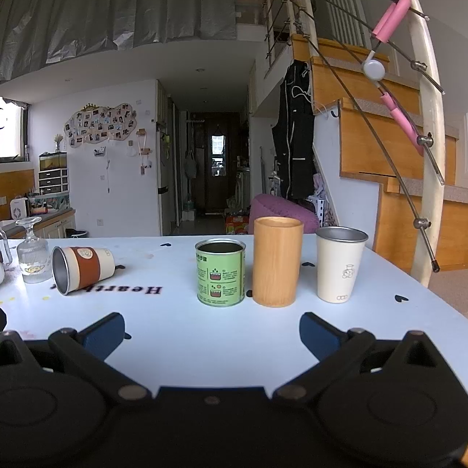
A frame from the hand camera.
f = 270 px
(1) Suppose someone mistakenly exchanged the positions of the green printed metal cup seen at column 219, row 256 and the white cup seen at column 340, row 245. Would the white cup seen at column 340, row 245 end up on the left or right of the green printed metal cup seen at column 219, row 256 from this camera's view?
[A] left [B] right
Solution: A
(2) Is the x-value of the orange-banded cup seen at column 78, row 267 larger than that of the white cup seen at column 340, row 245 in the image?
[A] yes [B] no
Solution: B
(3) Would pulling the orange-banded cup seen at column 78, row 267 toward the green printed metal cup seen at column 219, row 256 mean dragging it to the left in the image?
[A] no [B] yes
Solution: A
